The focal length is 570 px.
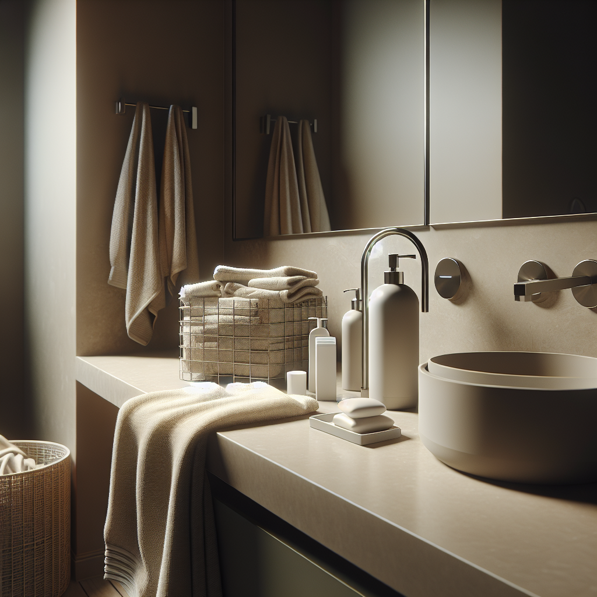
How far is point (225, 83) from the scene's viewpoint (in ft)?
6.61

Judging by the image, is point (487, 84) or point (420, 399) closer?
point (420, 399)

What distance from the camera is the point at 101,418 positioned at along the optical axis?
1.90m

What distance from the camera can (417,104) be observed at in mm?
1230

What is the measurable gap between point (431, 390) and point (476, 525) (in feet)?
0.59

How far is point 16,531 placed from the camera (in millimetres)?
1656

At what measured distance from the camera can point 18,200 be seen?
2.46 metres

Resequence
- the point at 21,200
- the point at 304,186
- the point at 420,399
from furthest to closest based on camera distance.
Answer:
the point at 21,200
the point at 304,186
the point at 420,399

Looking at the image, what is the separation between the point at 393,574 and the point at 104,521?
164cm

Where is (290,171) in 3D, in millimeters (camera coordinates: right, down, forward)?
(-25, -370, 1657)

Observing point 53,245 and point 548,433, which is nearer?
point 548,433

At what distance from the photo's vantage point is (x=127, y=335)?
184 cm

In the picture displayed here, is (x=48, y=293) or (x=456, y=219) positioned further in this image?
(x=48, y=293)

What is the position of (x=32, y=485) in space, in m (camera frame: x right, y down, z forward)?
(-0.78, 0.55, 1.67)

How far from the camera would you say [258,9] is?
1.83 meters

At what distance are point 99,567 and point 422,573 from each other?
175 centimetres

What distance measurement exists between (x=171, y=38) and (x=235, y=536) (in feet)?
5.40

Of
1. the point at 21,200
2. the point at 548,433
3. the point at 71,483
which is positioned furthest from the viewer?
the point at 21,200

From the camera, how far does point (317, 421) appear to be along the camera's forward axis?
90 cm

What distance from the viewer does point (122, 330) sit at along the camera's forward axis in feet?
6.11

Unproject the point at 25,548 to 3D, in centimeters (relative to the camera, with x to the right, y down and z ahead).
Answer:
(-80, 74, 167)

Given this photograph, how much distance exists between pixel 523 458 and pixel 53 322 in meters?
1.81

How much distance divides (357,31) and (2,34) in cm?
179
